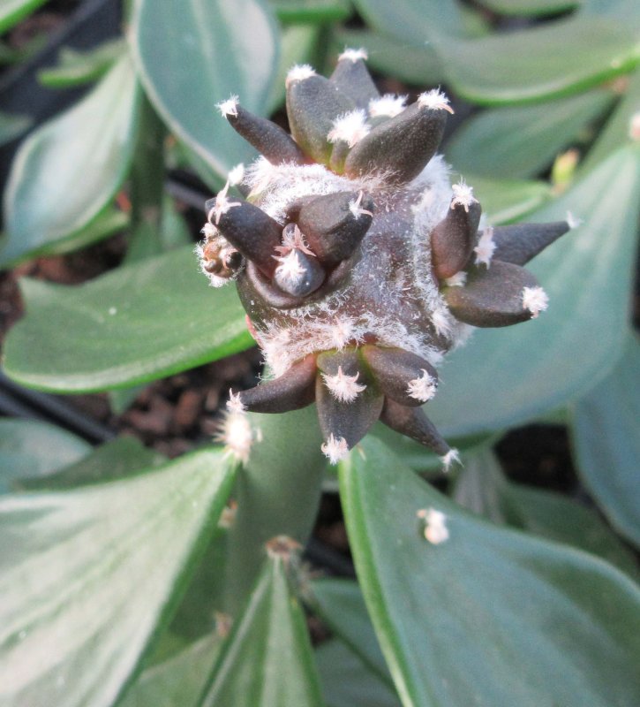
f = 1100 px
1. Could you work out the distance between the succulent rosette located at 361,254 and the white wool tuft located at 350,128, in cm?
approx. 1.4cm
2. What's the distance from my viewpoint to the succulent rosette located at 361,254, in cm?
approx. 11.5cm
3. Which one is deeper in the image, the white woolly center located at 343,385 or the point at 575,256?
the point at 575,256
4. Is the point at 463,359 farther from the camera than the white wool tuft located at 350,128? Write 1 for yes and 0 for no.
1
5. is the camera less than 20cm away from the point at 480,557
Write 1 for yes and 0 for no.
1
